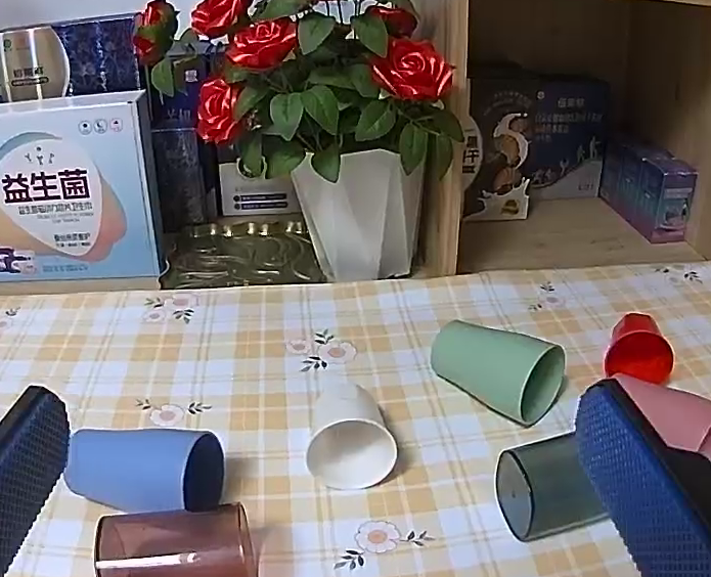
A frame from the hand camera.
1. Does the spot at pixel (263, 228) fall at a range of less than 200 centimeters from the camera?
Yes
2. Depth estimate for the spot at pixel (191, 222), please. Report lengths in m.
0.926 meters
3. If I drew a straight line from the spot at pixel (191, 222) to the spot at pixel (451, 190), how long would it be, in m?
0.427 meters
